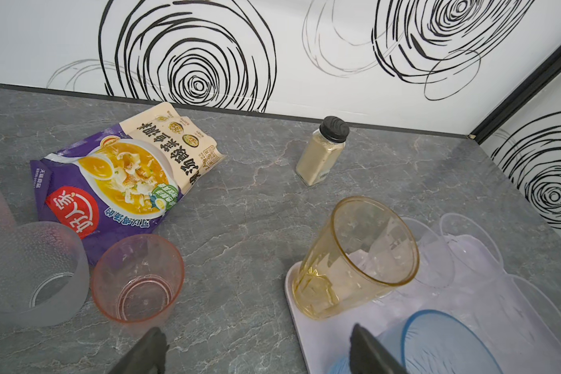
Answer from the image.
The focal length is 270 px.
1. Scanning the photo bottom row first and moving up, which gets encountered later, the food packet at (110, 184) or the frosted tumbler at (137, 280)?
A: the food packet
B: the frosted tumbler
A: the food packet
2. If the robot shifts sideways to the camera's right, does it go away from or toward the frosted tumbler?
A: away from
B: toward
A: away from
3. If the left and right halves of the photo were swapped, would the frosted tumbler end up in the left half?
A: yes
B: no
B: no
